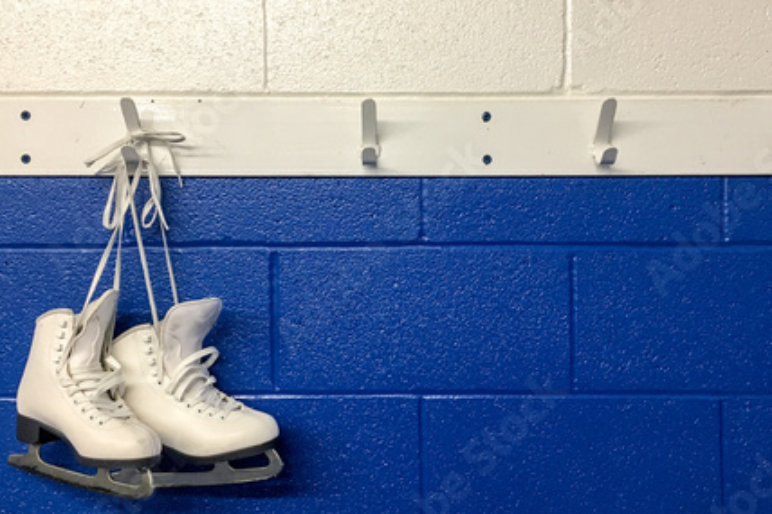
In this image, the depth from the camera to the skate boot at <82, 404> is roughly 1.2 m.
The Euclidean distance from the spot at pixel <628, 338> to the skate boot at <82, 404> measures 0.7 m.
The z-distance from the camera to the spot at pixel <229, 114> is 1.3 m.
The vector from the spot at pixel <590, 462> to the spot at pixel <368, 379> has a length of 0.3 m.
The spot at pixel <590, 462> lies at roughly 1.3 m from the camera.
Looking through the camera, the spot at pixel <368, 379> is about 1.3 m away.
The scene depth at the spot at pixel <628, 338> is 1.3 m.
